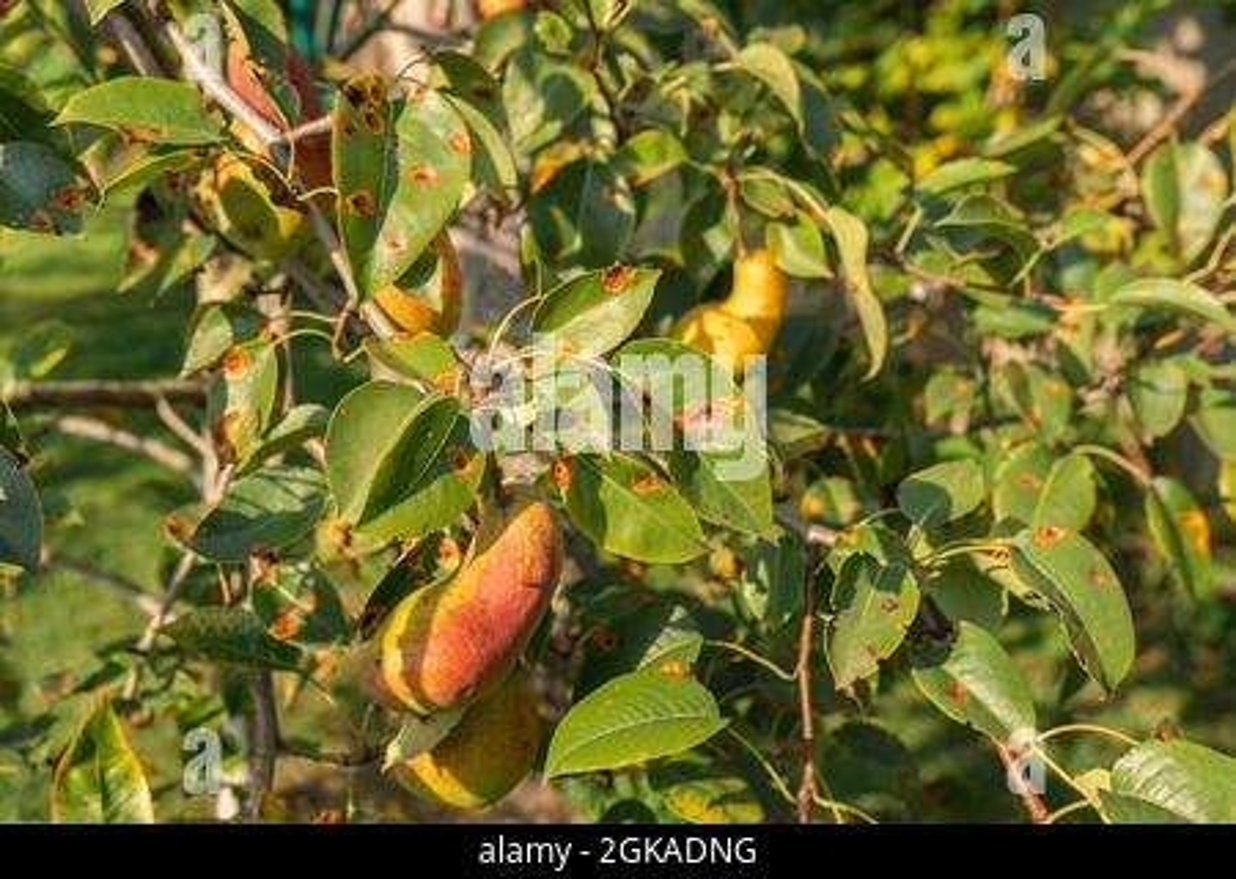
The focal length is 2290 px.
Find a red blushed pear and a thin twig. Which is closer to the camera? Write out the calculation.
Red blushed pear: pixel (473, 611), depth ≈ 87.4 cm
Thin twig: pixel (808, 707), depth ≈ 98.0 cm
Compare the depths: 87.4 < 98.0
Answer: red blushed pear
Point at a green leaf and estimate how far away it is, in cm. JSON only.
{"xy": [394, 174], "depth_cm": 90.1}
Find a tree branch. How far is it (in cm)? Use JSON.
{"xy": [105, 394], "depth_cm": 130.7}
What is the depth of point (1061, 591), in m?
0.93
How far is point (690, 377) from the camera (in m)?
0.86
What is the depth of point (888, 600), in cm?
93.3
